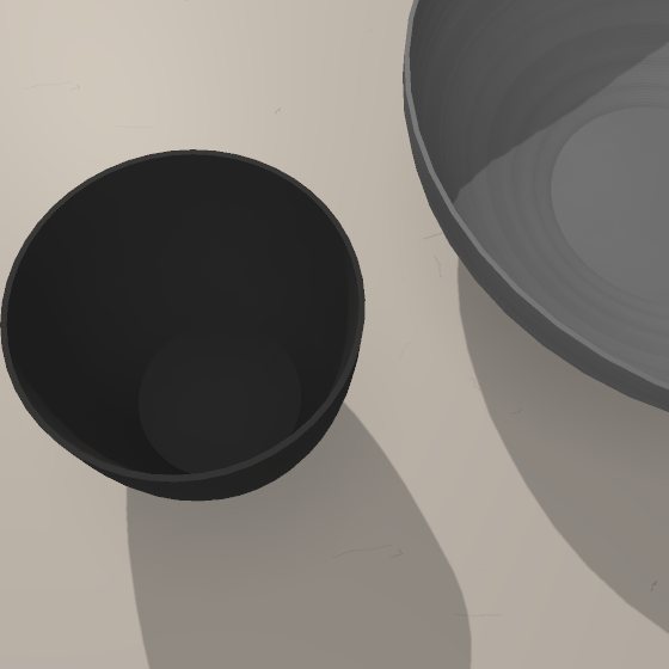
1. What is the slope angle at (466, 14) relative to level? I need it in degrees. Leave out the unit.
51
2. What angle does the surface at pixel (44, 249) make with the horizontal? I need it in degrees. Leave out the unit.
90
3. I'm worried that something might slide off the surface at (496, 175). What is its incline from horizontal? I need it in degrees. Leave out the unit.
33
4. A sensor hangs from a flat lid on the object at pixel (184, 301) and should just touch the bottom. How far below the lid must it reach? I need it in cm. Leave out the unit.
8.7
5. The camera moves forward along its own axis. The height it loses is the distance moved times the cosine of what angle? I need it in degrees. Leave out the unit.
22
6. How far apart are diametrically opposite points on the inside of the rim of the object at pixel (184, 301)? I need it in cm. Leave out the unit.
9.4
